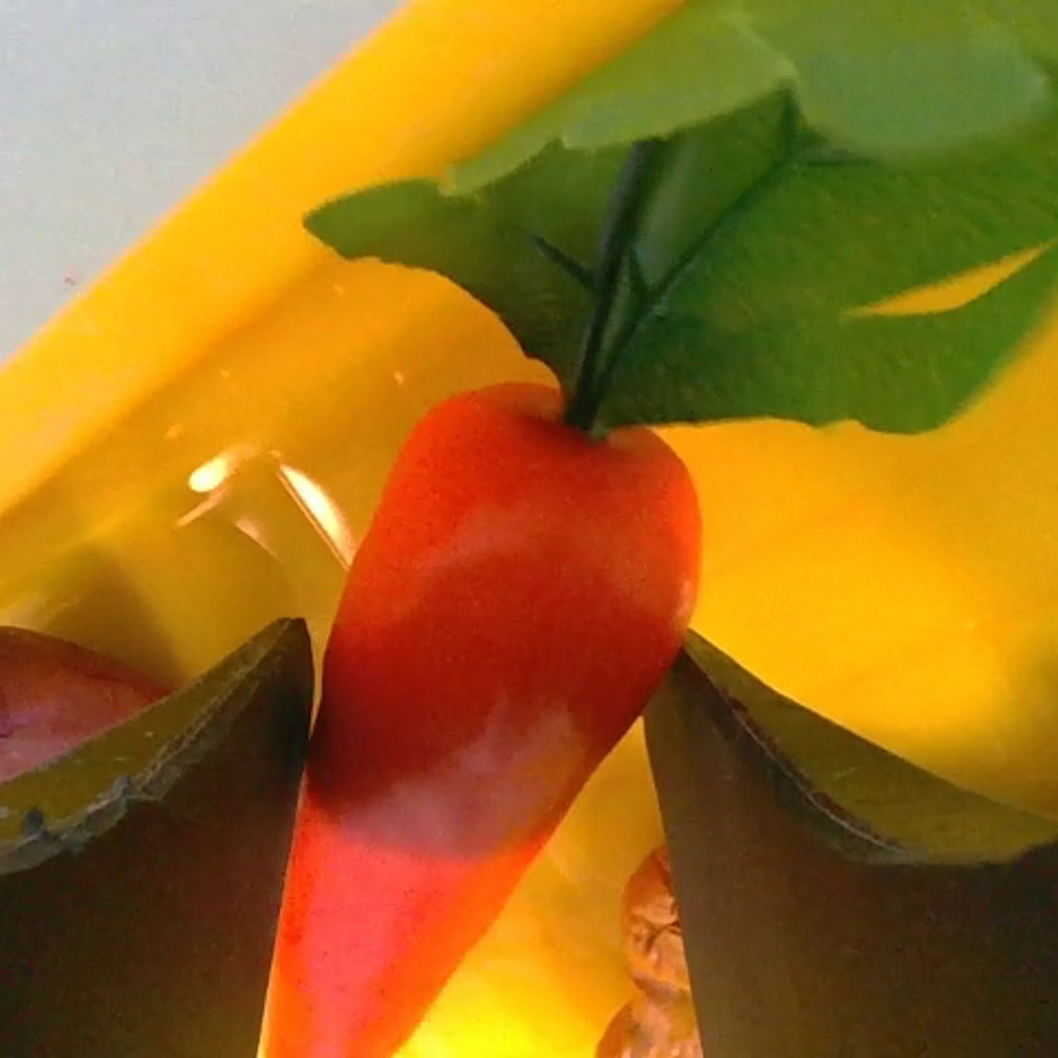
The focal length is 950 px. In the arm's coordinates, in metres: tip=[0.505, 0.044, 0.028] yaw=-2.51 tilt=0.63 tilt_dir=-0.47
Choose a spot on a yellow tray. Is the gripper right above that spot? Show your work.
Yellow tray: pixel (1034, 585)
Where the gripper would land: (478, 641)
Offset right in the image: about 0.078 m
Offset up in the image: about 0.015 m
Image right, in the arm's axes = (cos(yaw), sin(yaw)) = (cos(-2.51), sin(-2.51)) = (-0.807, -0.590)
Image up, in the arm's axes = (-sin(yaw), cos(yaw)) = (0.590, -0.807)
Move = offset right * image right + offset up * image up = 0.078 * (-0.807, -0.590) + 0.015 * (0.590, -0.807) = (-0.054, -0.058) m
Target = tip + move = (0.505, 0.044) + (-0.054, -0.058) = (0.451, -0.014) m
Distance to move = sqrt((-0.054)^2 + (-0.058)^2) = 0.079 m
Lined up (within 0.02 m)? 0.079 >= 0.02, so no
